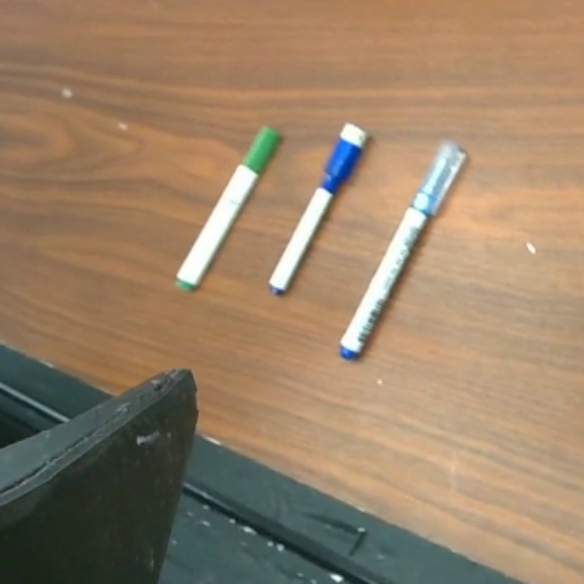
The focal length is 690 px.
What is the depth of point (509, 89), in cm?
38.2
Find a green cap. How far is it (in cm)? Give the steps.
Position in the image: (264, 147)
Endpoints: (251, 168), (273, 129)
Span in the image = √((273 - 251)² + (168 - 129)²) = 45 px
Actual span ≈ 3.0 cm
Distance from the camera = focal length × actual span / span in the image = 690 × 3.0 / 45 = 46.0 cm
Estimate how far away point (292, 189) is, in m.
0.44
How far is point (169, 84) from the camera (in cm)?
51.6
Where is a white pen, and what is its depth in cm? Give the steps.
Position in the image: (448, 159)
Endpoints: (345, 356), (457, 144)
Span in the image = √((457 - 345)² + (356 - 144)²) = 240 px
Actual span ≈ 13.4 cm
Distance from the camera = focal length × actual span / span in the image = 690 × 13.4 / 240 = 38.5 cm
